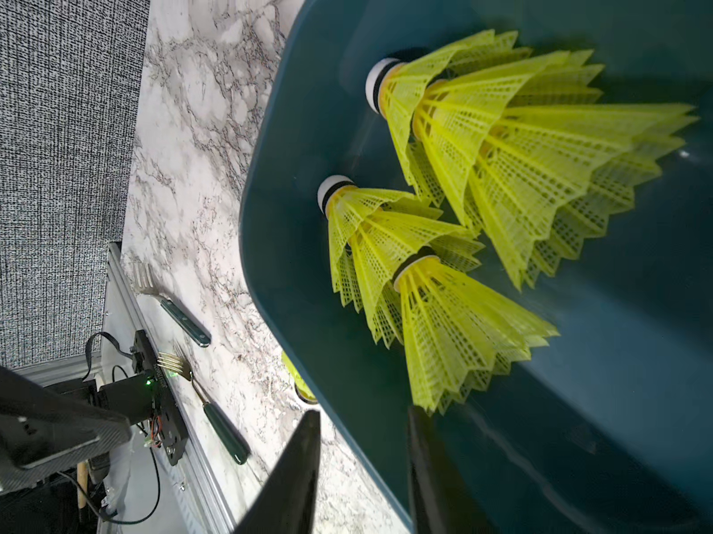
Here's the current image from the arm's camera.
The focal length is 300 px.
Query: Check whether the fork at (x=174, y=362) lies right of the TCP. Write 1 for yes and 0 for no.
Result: 0
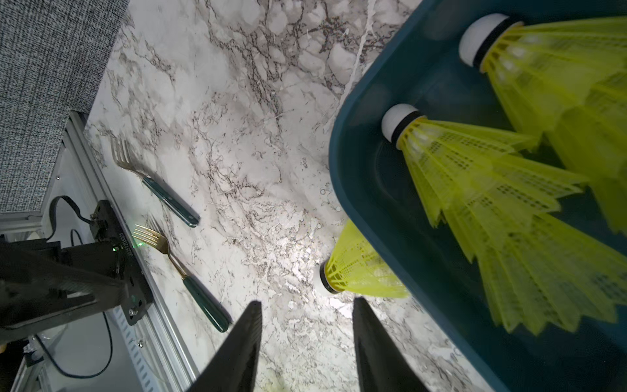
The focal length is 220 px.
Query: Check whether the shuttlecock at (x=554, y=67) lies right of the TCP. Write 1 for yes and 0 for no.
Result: 1
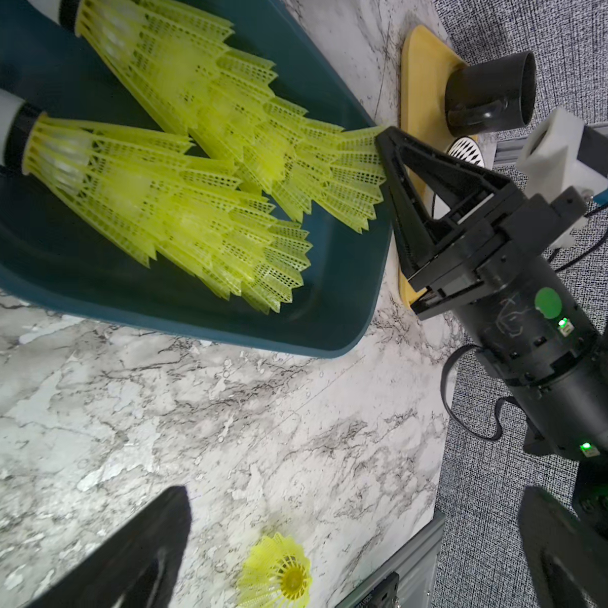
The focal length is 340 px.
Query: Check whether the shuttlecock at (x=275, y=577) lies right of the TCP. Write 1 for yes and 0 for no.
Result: 0
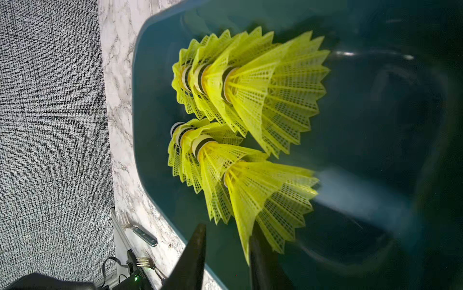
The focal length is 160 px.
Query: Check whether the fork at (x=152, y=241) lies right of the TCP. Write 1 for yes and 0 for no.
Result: 0
